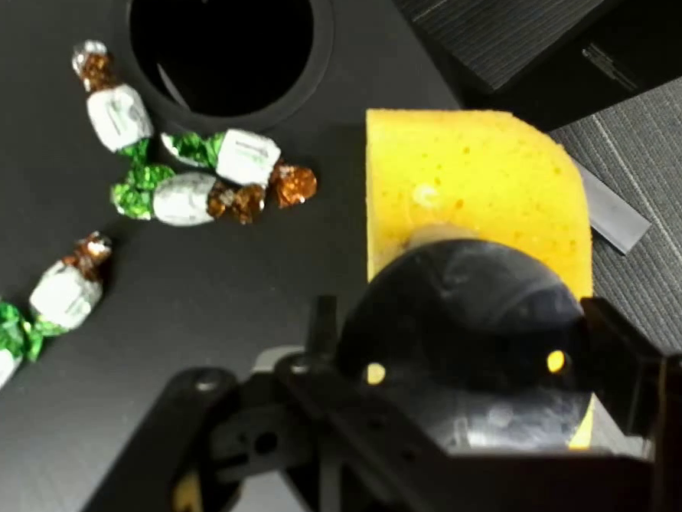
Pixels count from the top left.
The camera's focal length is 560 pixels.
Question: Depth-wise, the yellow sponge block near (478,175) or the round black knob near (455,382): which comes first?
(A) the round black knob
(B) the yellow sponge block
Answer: A

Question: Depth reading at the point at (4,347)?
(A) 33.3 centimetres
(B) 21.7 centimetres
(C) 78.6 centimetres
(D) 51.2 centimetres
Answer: B

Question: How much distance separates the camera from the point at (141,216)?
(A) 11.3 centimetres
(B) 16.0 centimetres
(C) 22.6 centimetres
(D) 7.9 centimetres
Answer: C

